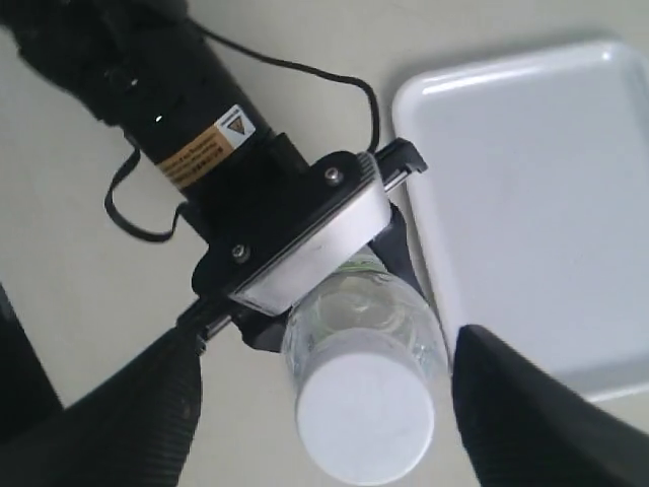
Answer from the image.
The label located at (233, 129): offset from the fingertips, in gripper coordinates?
left 1.6 inches, up 1.4 inches, forward 5.1 inches
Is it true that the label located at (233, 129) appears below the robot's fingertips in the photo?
no
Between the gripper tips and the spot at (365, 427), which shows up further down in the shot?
the spot at (365, 427)
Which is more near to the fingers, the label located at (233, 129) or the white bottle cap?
the white bottle cap
